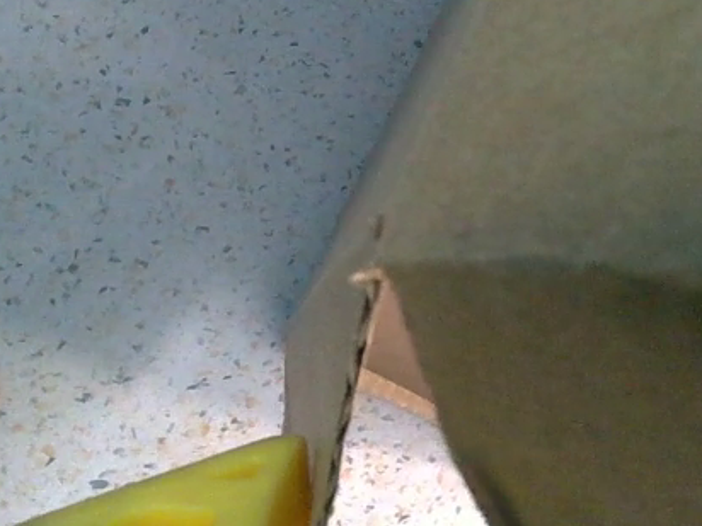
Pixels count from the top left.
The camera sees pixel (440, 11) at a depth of 24.1 cm.
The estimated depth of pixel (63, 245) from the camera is 21.8 cm.
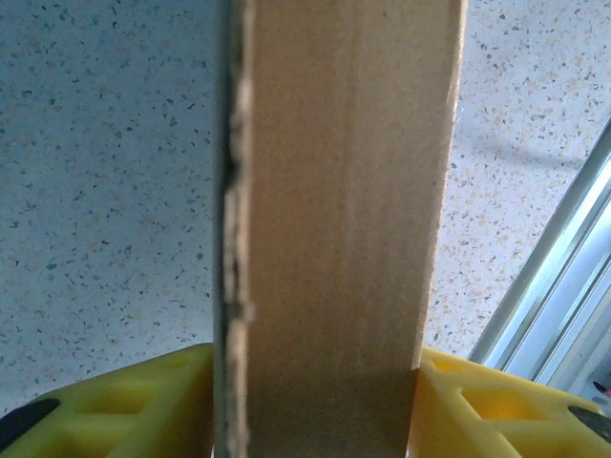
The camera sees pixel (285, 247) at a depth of 6.4 cm.
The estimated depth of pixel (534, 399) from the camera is 6.5 cm.
